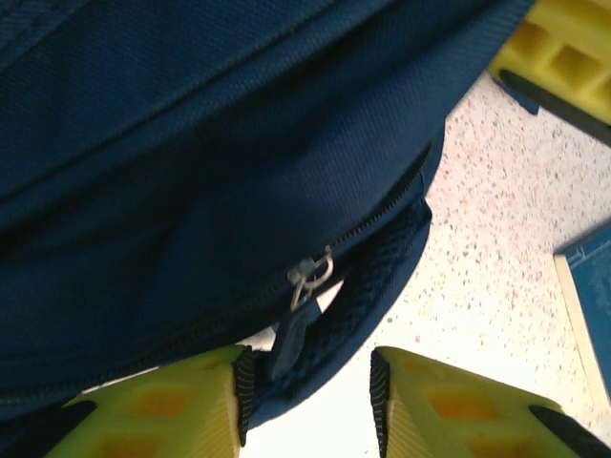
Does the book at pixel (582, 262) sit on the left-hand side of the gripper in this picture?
No.
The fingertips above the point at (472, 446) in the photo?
Yes.
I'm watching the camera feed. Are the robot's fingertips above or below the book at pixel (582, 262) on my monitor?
Below.
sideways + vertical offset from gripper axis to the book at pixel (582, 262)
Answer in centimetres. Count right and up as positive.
[20.6, -7.7]
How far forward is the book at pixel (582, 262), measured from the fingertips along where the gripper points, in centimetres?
17.3
